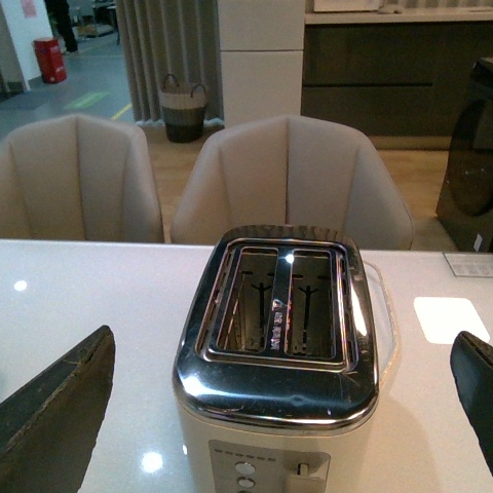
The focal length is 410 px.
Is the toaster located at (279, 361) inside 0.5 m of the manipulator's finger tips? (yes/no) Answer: Yes
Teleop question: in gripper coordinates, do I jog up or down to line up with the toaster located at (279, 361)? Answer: Down
